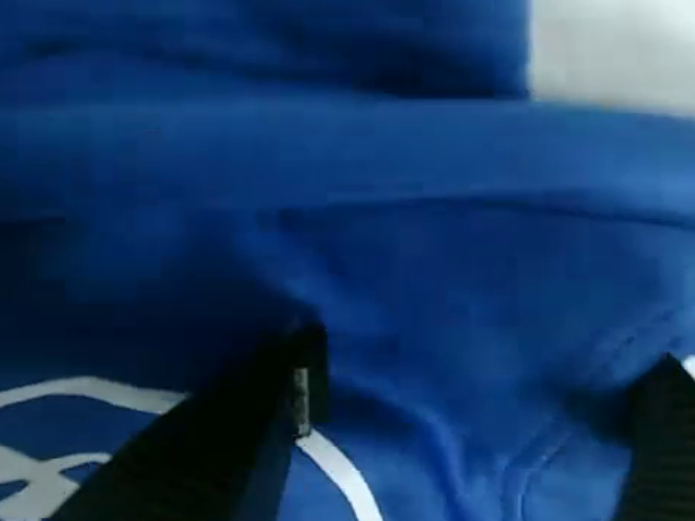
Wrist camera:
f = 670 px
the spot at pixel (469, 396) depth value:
0.127 metres
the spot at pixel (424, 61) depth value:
0.105 metres
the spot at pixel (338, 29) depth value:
0.103 metres
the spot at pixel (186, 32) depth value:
0.103 metres
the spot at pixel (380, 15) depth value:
0.103 metres
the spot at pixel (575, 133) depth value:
0.104 metres
